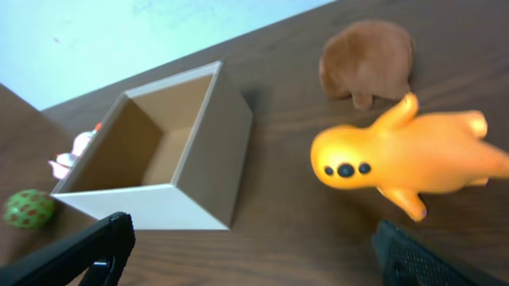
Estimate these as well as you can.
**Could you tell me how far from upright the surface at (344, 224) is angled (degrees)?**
90

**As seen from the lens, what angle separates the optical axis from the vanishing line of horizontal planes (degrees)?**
44

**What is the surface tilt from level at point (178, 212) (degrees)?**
89

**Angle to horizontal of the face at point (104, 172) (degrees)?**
86

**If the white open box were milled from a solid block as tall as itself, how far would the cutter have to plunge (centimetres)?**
10.2

